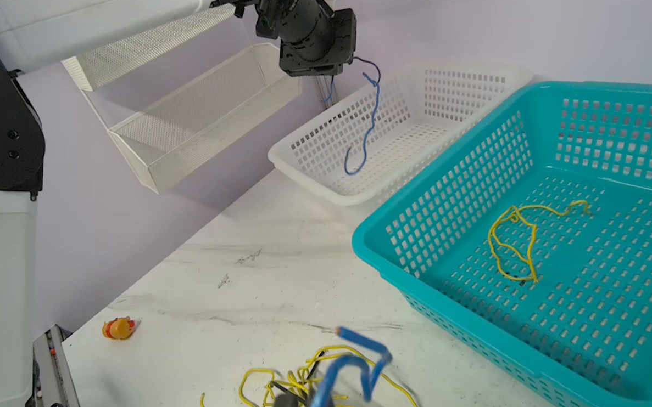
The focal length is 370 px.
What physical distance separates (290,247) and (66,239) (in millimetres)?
389

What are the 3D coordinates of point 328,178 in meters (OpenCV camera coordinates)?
(0.002, -0.043, 0.678)

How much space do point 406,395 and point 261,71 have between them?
615mm

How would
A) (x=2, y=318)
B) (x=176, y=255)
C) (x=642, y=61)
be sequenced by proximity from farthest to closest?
(x=176, y=255)
(x=642, y=61)
(x=2, y=318)

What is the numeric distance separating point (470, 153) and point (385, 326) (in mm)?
217

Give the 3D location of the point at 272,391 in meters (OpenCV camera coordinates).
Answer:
(-0.060, 0.191, 0.401)

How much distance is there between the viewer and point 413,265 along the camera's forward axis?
432 mm

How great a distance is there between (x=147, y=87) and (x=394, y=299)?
0.526 m

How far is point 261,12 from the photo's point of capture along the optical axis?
0.383 metres

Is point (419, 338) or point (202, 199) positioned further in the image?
point (202, 199)

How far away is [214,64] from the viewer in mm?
700

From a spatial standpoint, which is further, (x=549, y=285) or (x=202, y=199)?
(x=202, y=199)

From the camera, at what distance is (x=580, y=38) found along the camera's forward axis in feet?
1.710

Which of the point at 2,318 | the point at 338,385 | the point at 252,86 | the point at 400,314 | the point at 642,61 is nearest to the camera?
the point at 2,318

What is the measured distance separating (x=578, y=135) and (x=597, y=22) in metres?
0.142

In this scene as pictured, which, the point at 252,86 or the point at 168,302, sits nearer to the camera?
the point at 168,302

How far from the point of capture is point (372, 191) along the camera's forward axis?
17.35 inches

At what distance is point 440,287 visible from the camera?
43.6cm

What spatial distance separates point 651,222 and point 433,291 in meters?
0.284

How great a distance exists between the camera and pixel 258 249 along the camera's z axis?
60.5 cm

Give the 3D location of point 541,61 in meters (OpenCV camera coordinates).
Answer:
(0.315, -0.197, 0.571)

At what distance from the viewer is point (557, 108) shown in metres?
0.494

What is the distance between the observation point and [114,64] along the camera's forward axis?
0.480 meters
